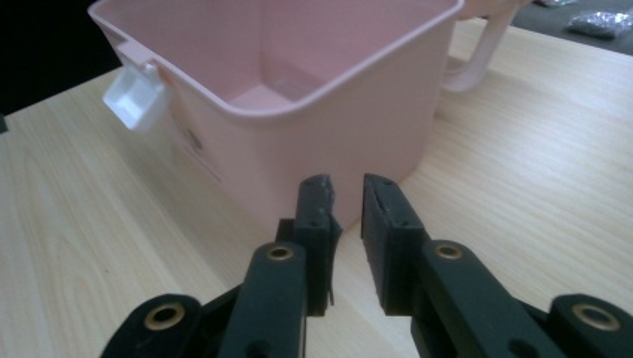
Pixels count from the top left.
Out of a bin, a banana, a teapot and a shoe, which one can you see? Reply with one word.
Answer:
Bin
What is the Euclidean distance between the spot at pixel x=41, y=239 and the spot at pixel x=157, y=152 in metres? No need to be exact.
Answer:
I get 0.11 meters.
Quick one: depth of the spot at pixel x=124, y=284 in metres? No need to be exact.
Answer:
It's 0.22 meters away.
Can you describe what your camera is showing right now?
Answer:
My open dark gripper fingers are in front of a pale pink plastic bin with a white clip on its side and a handle, standing on a light wood-grain surface.
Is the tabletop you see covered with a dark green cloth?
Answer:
No, it's bare, light wood-grain.
Depth reading at the box wall at x=351, y=118 in metres? No need to be exact.
Answer:
The box wall at x=351, y=118 sits about 0.16 meters away.
Not the pixel distance, the real one: how far is the box wall at x=351, y=118 from the spot at pixel x=399, y=254 in metres? No need to be exact.
Answer:
Roughly 0.10 meters.
